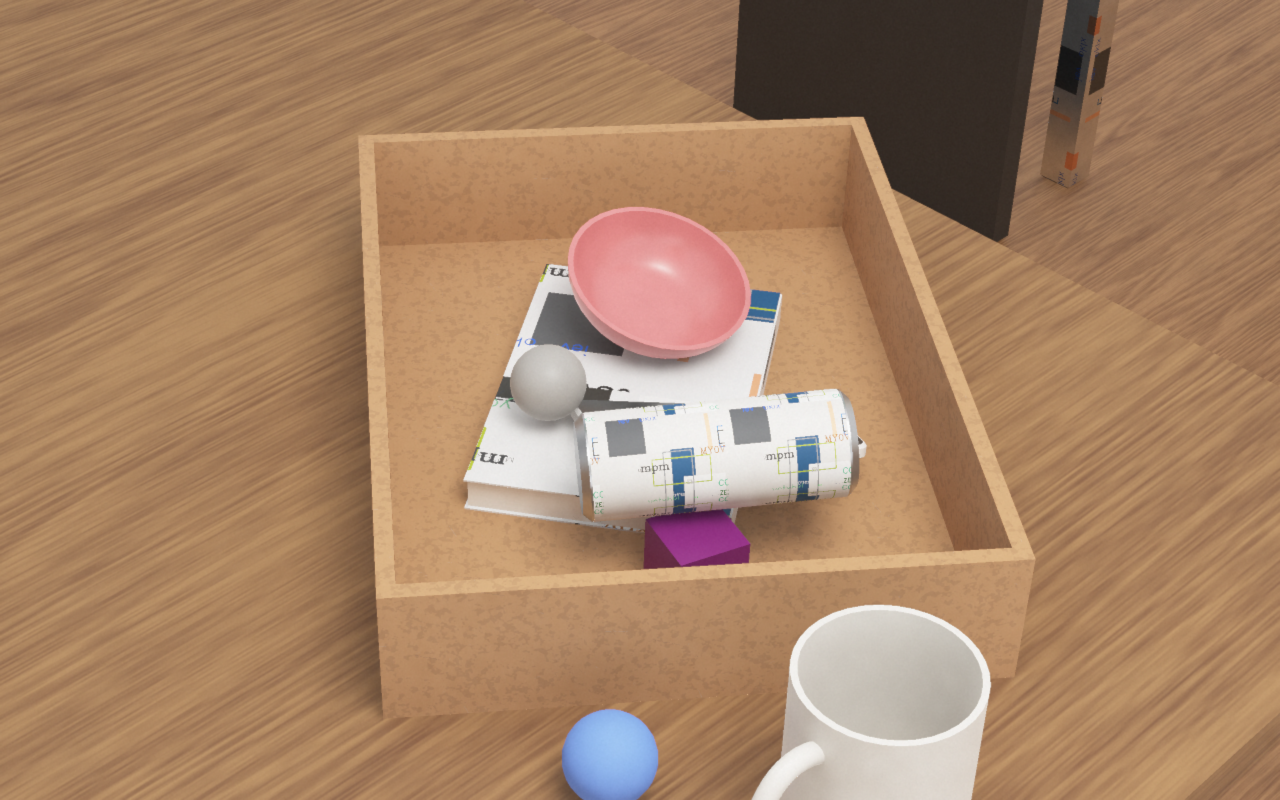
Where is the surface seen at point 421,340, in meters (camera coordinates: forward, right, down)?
(1.271, -0.124, -0.034)

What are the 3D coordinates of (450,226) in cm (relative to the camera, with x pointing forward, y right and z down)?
(134.3, -11.3, -10.4)

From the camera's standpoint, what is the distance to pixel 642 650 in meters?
1.032

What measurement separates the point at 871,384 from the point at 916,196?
4.655 ft

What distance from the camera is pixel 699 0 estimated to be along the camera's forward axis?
3.051m

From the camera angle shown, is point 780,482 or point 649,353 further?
point 649,353

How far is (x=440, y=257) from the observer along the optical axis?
4.390ft

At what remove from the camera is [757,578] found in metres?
1.013

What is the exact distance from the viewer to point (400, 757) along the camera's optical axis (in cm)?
102.0

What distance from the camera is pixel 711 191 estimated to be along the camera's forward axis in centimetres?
135.0

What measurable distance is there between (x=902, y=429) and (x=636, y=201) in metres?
0.237

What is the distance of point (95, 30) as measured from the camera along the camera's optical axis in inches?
61.24

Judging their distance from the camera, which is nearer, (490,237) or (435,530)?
(435,530)

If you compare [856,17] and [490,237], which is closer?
[490,237]

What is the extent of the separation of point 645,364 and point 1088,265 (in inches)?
56.49

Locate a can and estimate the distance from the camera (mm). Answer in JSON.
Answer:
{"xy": [716, 454], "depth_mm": 1066}

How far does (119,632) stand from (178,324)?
25.5 cm

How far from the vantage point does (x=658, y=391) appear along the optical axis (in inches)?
47.51

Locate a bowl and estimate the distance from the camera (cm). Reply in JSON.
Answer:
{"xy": [657, 282], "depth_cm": 126.4}
